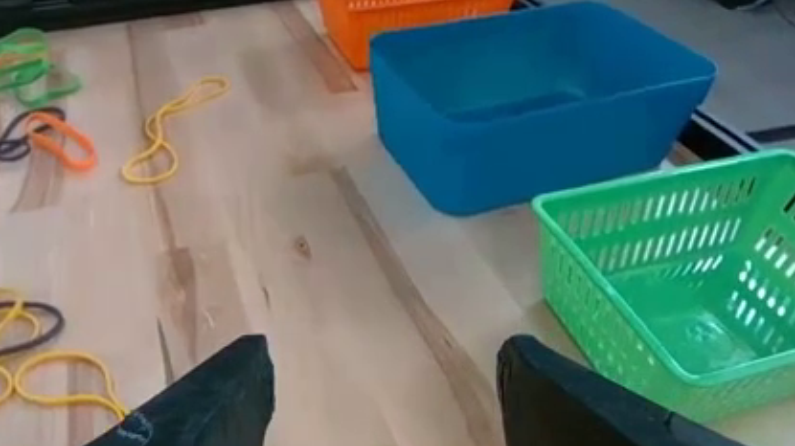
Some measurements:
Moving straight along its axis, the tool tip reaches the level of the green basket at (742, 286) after 199 mm.
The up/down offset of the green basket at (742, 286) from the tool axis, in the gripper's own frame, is 71 mm down.
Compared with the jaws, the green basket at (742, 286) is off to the right.
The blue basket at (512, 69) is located 395 mm from the end effector's fingertips.
